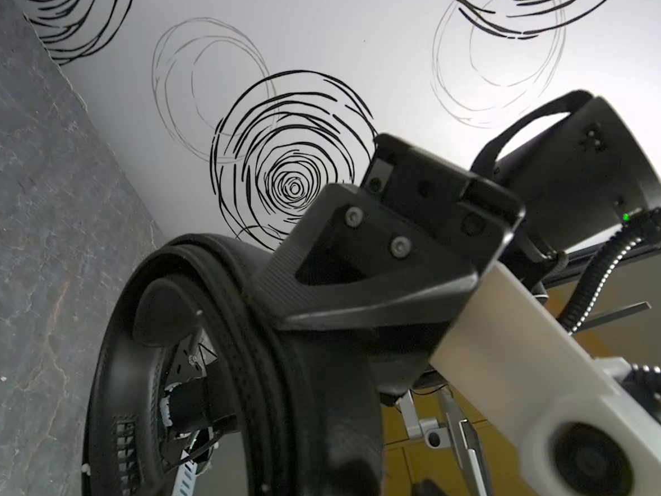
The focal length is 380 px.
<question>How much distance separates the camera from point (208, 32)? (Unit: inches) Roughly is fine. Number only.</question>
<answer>22</answer>
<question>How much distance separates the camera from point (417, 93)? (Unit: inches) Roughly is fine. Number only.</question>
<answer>25</answer>
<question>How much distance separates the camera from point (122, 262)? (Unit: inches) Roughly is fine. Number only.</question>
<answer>20</answer>
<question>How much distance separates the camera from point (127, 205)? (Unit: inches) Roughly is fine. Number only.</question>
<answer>22</answer>
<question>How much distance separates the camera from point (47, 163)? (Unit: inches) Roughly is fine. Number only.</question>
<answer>17</answer>
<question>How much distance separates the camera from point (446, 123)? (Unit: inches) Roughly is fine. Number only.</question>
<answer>26</answer>
